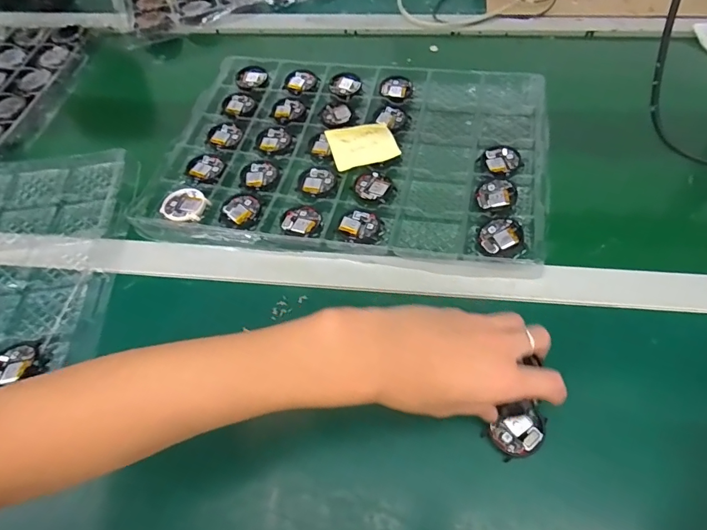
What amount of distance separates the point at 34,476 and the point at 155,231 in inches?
12.26

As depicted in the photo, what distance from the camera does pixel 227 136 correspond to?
565mm

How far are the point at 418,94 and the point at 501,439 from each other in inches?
17.24

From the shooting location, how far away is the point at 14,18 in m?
0.808

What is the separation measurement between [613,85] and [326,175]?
1.496 feet

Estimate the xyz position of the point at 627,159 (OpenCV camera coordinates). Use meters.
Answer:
(0.412, -0.158, 0.611)

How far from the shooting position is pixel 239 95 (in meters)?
0.610

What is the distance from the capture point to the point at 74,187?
56.0 cm

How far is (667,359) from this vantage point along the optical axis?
0.447 m

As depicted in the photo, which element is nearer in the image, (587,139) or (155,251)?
(155,251)

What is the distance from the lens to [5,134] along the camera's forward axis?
62.3cm

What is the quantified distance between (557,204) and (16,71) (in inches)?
34.03

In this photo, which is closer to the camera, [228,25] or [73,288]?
[73,288]

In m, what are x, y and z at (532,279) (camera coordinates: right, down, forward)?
(0.174, 0.014, 0.399)

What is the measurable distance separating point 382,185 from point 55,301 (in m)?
0.357

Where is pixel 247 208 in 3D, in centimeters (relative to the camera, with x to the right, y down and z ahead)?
(-11.5, -6.2, 49.0)

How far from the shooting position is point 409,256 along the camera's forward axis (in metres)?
0.432

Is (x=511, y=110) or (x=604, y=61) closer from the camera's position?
(x=511, y=110)

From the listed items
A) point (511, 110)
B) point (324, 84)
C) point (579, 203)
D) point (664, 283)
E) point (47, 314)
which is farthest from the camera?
point (579, 203)

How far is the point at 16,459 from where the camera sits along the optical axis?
238 mm

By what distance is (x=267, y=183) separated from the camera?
0.514 meters

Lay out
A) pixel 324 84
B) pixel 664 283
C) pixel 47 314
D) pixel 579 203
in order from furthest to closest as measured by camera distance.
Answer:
pixel 579 203
pixel 324 84
pixel 47 314
pixel 664 283

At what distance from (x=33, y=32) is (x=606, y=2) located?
92.1 cm
